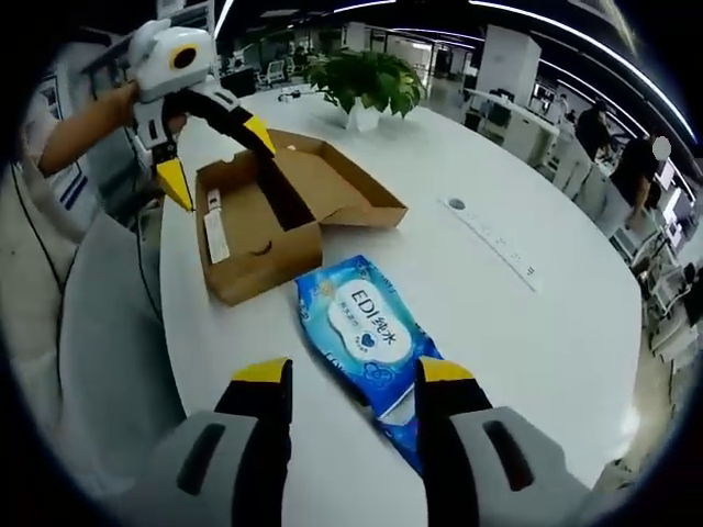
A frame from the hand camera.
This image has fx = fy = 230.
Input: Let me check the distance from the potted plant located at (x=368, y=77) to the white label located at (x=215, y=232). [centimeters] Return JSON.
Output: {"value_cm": 57.2}
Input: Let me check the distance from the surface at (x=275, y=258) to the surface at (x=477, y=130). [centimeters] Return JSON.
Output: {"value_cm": 402.6}
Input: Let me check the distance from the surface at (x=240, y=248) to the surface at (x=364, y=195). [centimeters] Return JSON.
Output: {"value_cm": 24.2}
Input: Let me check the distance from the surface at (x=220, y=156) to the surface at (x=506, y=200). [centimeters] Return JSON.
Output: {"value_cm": 83.3}
